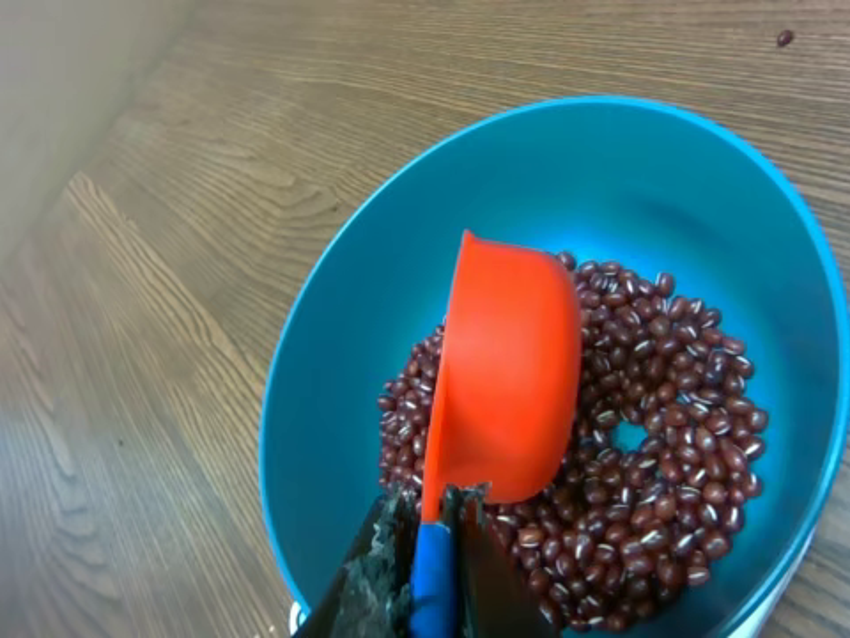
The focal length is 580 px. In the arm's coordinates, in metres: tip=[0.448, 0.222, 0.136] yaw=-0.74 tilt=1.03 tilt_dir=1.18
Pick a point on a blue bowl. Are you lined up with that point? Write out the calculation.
Blue bowl: at (613, 178)
Spot straight below the gripper: (594, 572)
Offset right in the image ≈ 0.026 m
Offset up in the image ≈ 0.117 m
Image right, in the arm's axes = (cos(yaw), sin(yaw)) = (cos(-0.74), sin(-0.74)) = (0.738, -0.674)
Image up, in the arm's axes = (-sin(yaw), cos(yaw)) = (0.674, 0.738)
Move = offset right × image right + offset up × image up = 0.026 × (0.738, -0.674) + 0.117 × (0.674, 0.738) = (0.098, 0.069) m
Goal = tip + move = (0.448, 0.222) + (0.098, 0.069) = (0.546, 0.291) m
Distance to move = √(0.098² + 0.069²) = 0.120 m
Lined up (within 0.02 m)? 0.120 ≥ 0.02, so no
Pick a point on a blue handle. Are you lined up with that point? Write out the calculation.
Blue handle: at (436, 560)
Spot straight below the gripper: (594, 572)
Offset right in the image ≈ 0.009 m (measured in the arm's xy plane; from this camera angle, the point appears left of the landing spot)
Offset up in the image ≈ -0.007 m (measured in the arm's xy plane; from this camera angle, the point appears above the landing spot)
Image right, in the arm's axes = (cos(yaw), sin(yaw)) = (cos(-0.74), sin(-0.74)) = (0.738, -0.674)
Image up, in the arm's axes = (-sin(yaw), cos(yaw)) = (0.674, 0.738)
Move = offset right × image right + offset up × image up = 0.009 × (0.738, -0.674) + (-0.007) × (0.674, 0.738) = (0.002, -0.011) m
Goal = tip + move = (0.448, 0.222) + (0.002, -0.011) = (0.450, 0.211) m
Distance to move = √(0.002² + (-0.011)²) = 0.011 m
Lined up (within 0.02 m)? 0.011 < 0.02, so yes
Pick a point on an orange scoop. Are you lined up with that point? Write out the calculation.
Orange scoop: at (503, 413)
Spot straight below the gripper: (594, 572)
Offset right in the image ≈ 0.006 m (measured in the arm's xy plane; from this camera angle, the point appears left of the landing spot)
Offset up in the image ≈ 0.023 m
Image right, in the arm's axes = (cos(yaw), sin(yaw)) = (cos(-0.74), sin(-0.74)) = (0.738, -0.674)
Image up, in the arm's axes = (-sin(yaw), cos(yaw)) = (0.674, 0.738)
Move = offset right × image right + offset up × image up = 0.006 × (0.738, -0.674) + 0.023 × (0.674, 0.738) = (0.020, 0.013) m
Goal = tip + move = (0.448, 0.222) + (0.020, 0.013) = (0.468, 0.235) m
Distance to move = √(0.020² + 0.013²) = 0.024 m
Lined up (within 0.02 m)? 0.024 ≥ 0.02, so no
